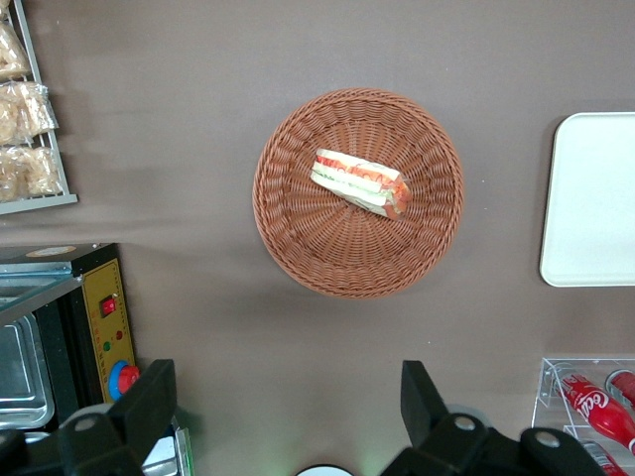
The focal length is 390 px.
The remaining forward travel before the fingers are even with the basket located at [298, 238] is 16.8 in.
